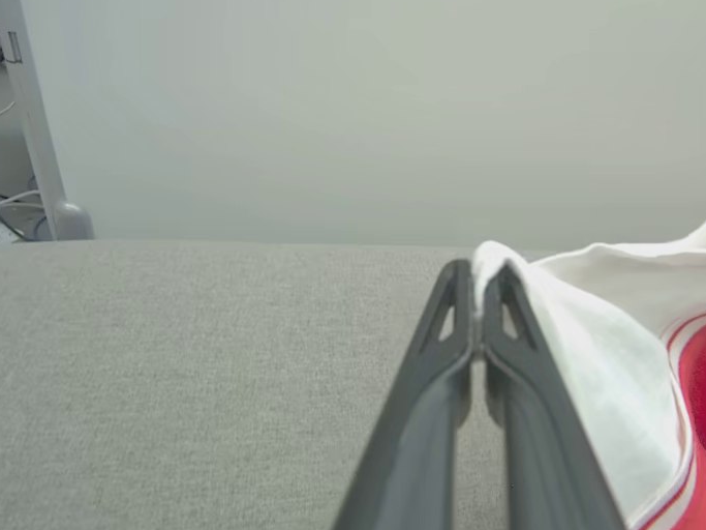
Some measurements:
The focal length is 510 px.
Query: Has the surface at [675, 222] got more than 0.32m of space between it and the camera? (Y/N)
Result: Y.
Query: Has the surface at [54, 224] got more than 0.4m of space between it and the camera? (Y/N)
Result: Y.
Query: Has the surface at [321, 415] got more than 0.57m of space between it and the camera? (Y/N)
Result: N.
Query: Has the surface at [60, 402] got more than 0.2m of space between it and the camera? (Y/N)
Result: Y.
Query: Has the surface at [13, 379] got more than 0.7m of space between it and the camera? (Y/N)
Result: N.
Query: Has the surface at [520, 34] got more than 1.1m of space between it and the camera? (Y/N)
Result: N.
